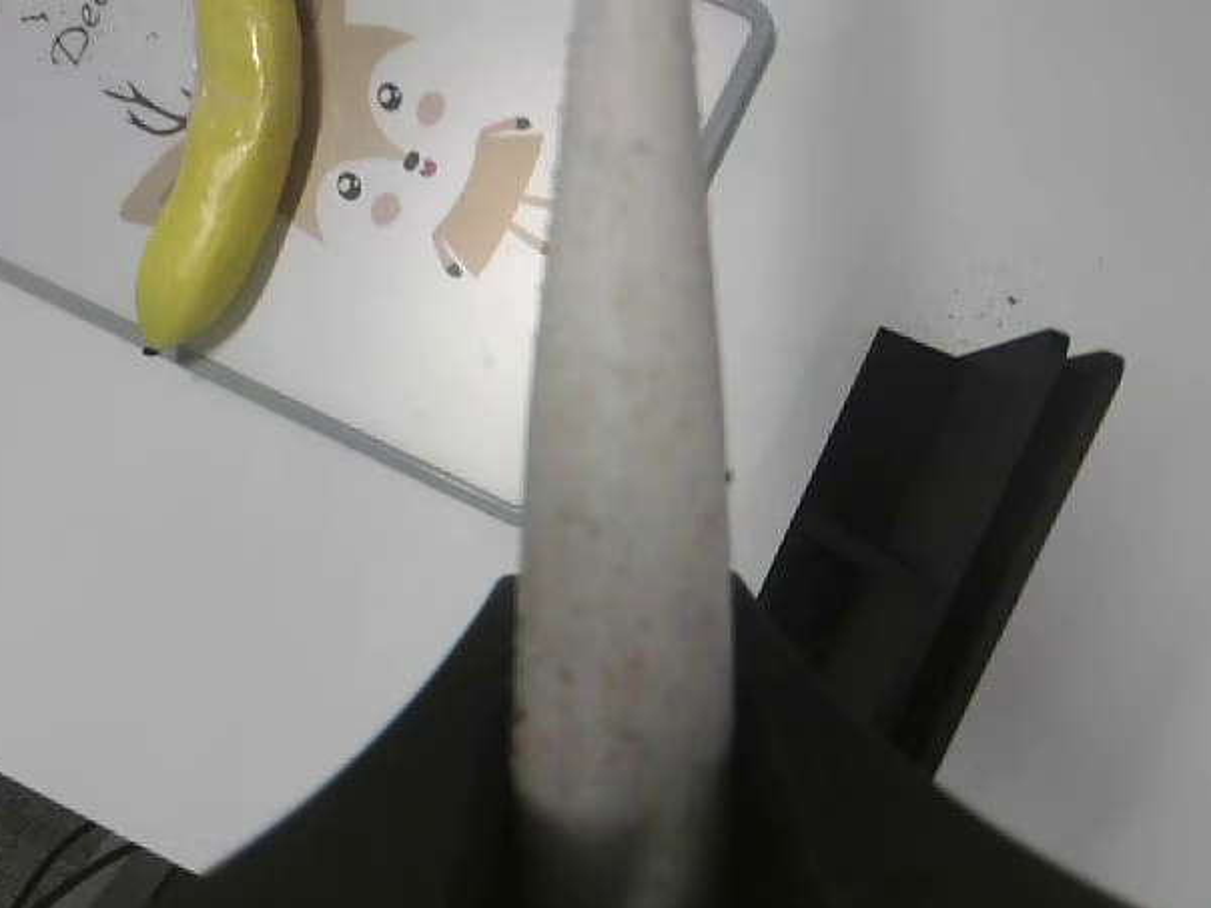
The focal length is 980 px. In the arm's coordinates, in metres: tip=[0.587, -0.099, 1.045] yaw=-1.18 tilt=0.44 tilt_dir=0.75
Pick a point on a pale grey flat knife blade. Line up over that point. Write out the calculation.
Pale grey flat knife blade: at (624, 401)
Where the gripper would land: (622, 650)
Error right in the picture ≈ 0.006 m
Error up in the picture ≈ 0.030 m
Picture right, in the arm's axes = (cos(yaw), sin(yaw)) = (cos(-1.18), sin(-1.18)) = (0.381, -0.925)
Picture up, in the arm's axes = (-sin(yaw), cos(yaw)) = (0.925, 0.381)
Move = error right * picture right + error up * picture up = 0.006 * (0.381, -0.925) + 0.030 * (0.925, 0.381) = (0.030, 0.006) m
Goal = tip + move = (0.587, -0.099) + (0.030, 0.006) = (0.617, -0.093) m
Distance to move = sqrt(0.030^2 + 0.006^2) = 0.031 m
Lined up to begin with (within 0.02 m)? 0.031 >= 0.02, so no
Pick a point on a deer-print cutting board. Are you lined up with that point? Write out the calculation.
Deer-print cutting board: at (472, 331)
Where the gripper would land: (622, 650)
Error right in the picture ≈ -0.096 m
Error up in the picture ≈ 0.064 m
Picture right, in the arm's axes = (cos(yaw), sin(yaw)) = (cos(-1.18), sin(-1.18)) = (0.381, -0.925)
Picture up, in the arm's axes = (-sin(yaw), cos(yaw)) = (0.925, 0.381)
Move = error right * picture right + error up * picture up = -0.096 * (0.381, -0.925) + 0.064 * (0.925, 0.381) = (0.023, 0.113) m
Goal = tip + move = (0.587, -0.099) + (0.023, 0.113) = (0.610, 0.014) m
Distance to move = sqrt(0.023^2 + 0.113^2) = 0.115 m
Lined up (within 0.02 m)? 0.115 >= 0.02, so no
